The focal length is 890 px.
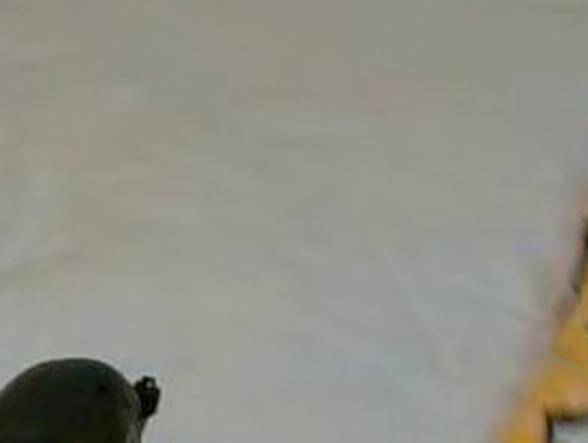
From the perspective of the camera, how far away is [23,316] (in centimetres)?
39.0

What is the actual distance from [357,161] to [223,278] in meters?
0.14

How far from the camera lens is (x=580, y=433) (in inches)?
12.27

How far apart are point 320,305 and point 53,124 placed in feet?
0.75

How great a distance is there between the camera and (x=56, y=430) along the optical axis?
0.263 ft

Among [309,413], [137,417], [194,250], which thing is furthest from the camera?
[194,250]

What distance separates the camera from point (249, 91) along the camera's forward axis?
23.53 inches

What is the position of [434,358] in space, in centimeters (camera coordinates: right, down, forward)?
(5.9, 5.7, 37.1)

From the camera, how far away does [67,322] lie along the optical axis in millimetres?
387

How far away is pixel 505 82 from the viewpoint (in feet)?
2.04

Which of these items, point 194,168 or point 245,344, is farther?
point 194,168

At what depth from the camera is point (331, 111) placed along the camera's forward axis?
1.891 ft

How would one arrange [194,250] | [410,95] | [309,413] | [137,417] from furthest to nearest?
[410,95], [194,250], [309,413], [137,417]

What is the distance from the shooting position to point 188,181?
49.5cm

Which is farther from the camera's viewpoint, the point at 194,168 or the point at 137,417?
the point at 194,168

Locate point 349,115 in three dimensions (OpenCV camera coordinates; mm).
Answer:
(35, -65, 571)

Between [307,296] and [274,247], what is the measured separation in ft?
0.14

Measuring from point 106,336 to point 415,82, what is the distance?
0.32 m

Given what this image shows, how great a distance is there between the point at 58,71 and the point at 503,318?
356mm

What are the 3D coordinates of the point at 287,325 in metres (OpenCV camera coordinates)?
(-0.003, 0.045, 0.389)

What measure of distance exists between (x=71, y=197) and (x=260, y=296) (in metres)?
0.13

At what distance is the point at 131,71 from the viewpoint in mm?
616

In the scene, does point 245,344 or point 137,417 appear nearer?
point 137,417
